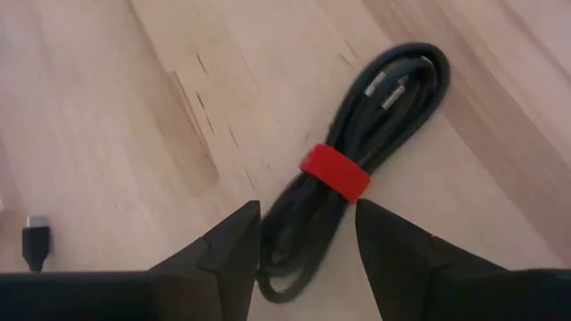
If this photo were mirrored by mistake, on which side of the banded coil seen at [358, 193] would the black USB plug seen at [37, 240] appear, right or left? right
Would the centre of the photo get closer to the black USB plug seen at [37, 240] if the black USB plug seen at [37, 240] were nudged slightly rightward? yes
